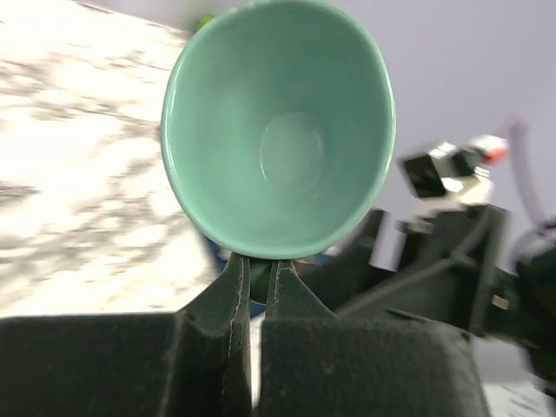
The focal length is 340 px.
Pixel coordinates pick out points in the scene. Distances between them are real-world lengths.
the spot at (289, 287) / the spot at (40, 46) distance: 58 cm
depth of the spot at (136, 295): 45 cm
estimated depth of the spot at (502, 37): 60 cm
